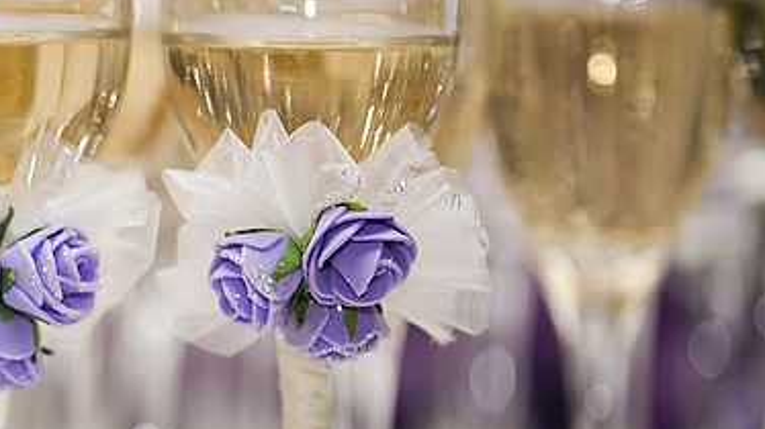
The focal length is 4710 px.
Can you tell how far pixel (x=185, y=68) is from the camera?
97.7 centimetres
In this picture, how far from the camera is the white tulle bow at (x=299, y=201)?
95.6 centimetres
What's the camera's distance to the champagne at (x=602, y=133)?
116.0 centimetres
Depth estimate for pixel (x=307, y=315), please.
95.8 centimetres
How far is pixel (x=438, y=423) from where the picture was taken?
152.5 centimetres
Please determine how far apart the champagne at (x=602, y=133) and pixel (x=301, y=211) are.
22.5 centimetres
